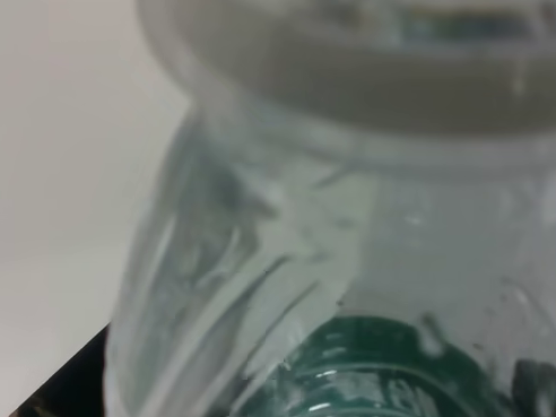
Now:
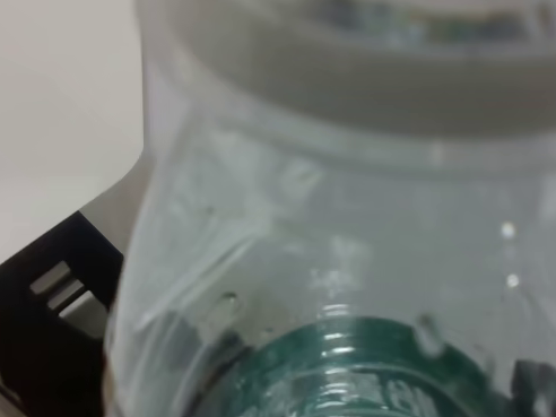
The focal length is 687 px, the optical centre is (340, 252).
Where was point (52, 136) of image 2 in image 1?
[132, 188]
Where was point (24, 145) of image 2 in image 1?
[106, 199]
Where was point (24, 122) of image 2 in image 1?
[103, 176]
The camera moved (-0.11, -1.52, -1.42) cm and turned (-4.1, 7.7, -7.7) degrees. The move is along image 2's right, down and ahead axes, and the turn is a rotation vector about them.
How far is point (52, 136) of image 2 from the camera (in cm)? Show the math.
Match in image 1: (132, 188)
Lens distortion: small
Without the rotation = (132, 188) rotated by (4.1, -7.7, 7.7) degrees = (38, 98)
Parallax in y = 98 - 136 = -38 px
Pixels from centre = 98 - 252 = -154 px
Depth = (focal length × move down - pixels from centre × move ahead) / parallax = (687 × (-1.52) - (-154) × (-1.42)) / (-38) = (-1044.24 - 218.68) / (-38) = -1262.92 / (-38) = 33.2 cm
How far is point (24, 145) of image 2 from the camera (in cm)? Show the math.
Match in image 1: (106, 199)
Lens distortion: small
Without the rotation = (106, 199) rotated by (4.1, -7.7, 7.7) degrees = (8, 105)
Parallax in y = 105 - 145 = -40 px
Pixels from centre = 105 - 252 = -147 px
Depth = (focal length × move down - pixels from centre × move ahead) / parallax = (687 × (-1.52) - (-147) × (-1.42)) / (-40) = (-1044.24 - 208.74) / (-40) = -1252.98 / (-40) = 31.3 cm
